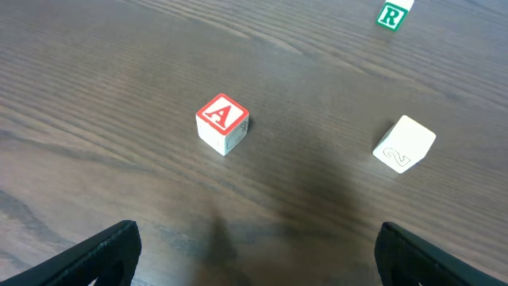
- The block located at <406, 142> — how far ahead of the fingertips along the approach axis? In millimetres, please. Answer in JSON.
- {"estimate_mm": 111}
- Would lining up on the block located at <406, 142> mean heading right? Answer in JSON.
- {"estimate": true}
